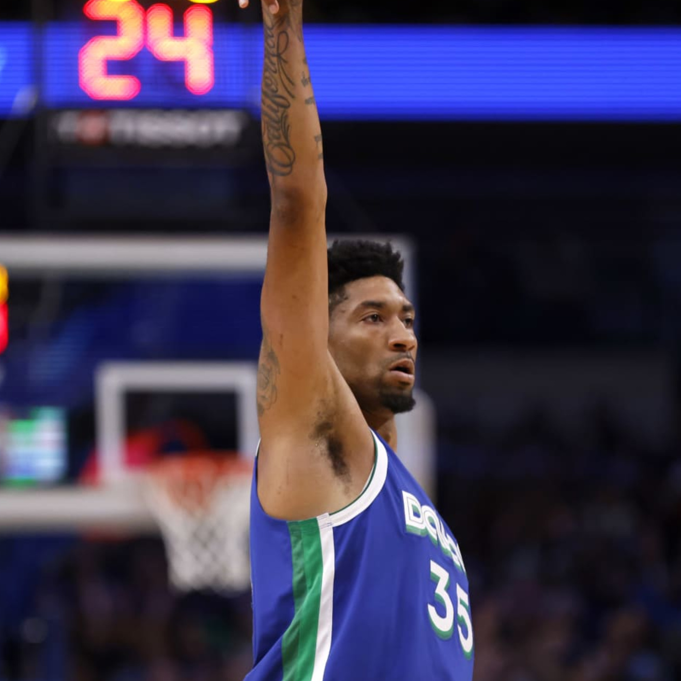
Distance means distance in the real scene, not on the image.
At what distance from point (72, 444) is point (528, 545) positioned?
349 inches

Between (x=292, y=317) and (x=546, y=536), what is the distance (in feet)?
61.9

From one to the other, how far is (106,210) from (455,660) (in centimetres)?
936

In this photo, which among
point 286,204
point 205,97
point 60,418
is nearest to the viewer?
point 286,204

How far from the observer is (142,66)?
13.1 metres

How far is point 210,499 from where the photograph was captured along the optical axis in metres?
15.2

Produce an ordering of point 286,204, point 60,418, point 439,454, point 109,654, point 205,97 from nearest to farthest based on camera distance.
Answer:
point 286,204 < point 205,97 < point 60,418 < point 109,654 < point 439,454

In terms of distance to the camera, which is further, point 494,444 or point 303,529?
point 494,444

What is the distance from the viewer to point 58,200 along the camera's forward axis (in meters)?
15.0

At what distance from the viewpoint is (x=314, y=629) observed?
500cm

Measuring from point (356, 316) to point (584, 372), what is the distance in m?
19.7

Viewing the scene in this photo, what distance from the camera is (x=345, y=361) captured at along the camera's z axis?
18.1 ft

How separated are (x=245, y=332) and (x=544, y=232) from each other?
32.4 ft

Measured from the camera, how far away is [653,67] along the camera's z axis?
19124mm

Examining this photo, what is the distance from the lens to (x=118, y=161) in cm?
1305

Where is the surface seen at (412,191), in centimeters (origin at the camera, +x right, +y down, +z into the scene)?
(59, -122, 2310)

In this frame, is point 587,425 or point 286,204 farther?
point 587,425

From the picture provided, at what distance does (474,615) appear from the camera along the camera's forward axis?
849 inches

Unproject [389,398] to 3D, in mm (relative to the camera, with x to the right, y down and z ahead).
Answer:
(95, 112, 5492)

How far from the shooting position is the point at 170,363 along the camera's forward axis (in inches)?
627

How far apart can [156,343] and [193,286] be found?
0.46m

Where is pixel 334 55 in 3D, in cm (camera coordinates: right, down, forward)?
(-4, -188, 1866)

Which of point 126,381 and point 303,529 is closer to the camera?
point 303,529
